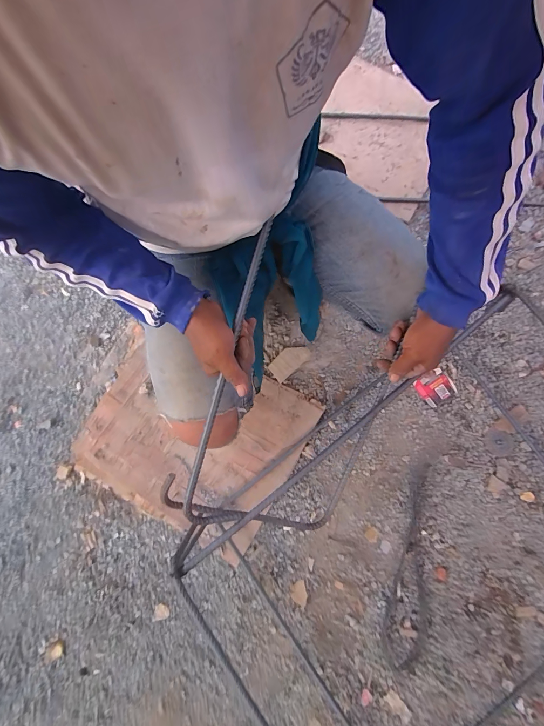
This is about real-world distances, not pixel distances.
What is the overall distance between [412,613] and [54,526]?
81.0 cm

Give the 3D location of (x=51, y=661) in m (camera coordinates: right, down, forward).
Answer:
(-0.459, 0.622, 0.668)

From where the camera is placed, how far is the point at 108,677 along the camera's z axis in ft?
2.171

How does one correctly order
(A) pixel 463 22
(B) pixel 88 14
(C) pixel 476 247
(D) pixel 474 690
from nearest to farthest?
1. (B) pixel 88 14
2. (A) pixel 463 22
3. (C) pixel 476 247
4. (D) pixel 474 690

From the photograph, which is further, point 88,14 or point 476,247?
point 476,247

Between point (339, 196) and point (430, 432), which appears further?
point (430, 432)

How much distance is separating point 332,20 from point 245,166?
10.8 centimetres

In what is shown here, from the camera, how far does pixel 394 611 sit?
667mm

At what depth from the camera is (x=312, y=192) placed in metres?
0.474

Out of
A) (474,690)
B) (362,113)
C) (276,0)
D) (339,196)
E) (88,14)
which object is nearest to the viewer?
(88,14)

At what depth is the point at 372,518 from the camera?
702 mm

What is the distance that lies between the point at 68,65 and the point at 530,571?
104.2cm

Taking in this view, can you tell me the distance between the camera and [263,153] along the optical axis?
0.269 metres

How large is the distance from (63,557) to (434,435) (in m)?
0.891

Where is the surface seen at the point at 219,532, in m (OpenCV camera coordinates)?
(-0.113, 0.371, 0.690)

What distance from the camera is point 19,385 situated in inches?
31.37

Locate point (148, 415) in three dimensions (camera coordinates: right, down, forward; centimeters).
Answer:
(-29.1, 12.4, 74.4)

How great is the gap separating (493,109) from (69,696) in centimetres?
114.7

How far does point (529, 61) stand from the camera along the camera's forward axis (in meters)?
0.222

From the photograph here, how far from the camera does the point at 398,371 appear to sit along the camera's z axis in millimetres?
445

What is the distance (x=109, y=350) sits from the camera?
804mm

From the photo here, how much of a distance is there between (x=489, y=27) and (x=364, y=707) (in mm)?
1026

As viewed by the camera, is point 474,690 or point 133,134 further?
point 474,690
